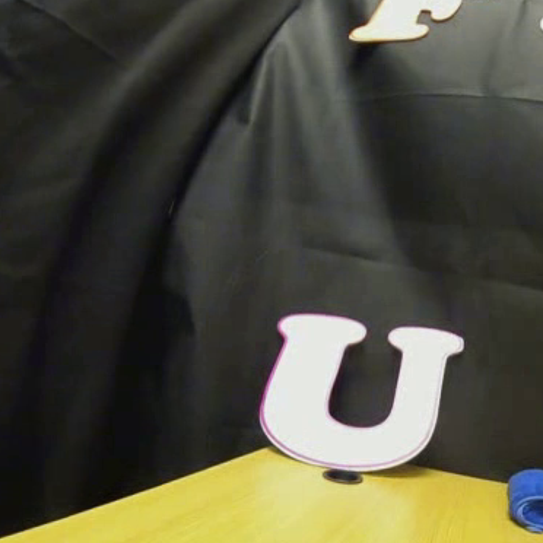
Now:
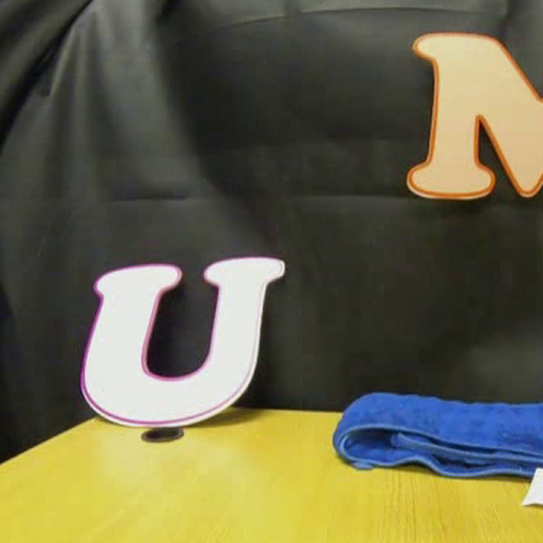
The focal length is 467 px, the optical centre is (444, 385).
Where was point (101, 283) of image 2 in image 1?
[285, 324]
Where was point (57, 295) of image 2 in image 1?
[243, 326]
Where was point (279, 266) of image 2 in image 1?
[459, 342]
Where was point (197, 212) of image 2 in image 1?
[385, 275]
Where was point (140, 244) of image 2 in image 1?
[328, 295]
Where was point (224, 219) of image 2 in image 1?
[410, 287]
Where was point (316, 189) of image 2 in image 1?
[505, 276]
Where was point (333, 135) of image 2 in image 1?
[526, 229]
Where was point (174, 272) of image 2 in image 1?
[359, 328]
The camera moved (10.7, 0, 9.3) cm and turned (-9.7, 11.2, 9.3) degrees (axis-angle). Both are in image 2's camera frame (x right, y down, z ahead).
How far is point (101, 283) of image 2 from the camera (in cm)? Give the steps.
In image 1: (285, 324)
Lens distortion: too large to triangulate
Estimated depth ≈ 61.4 cm
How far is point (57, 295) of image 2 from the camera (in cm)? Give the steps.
In image 1: (243, 326)
Lens distortion: too large to triangulate
Estimated depth ≈ 56.0 cm
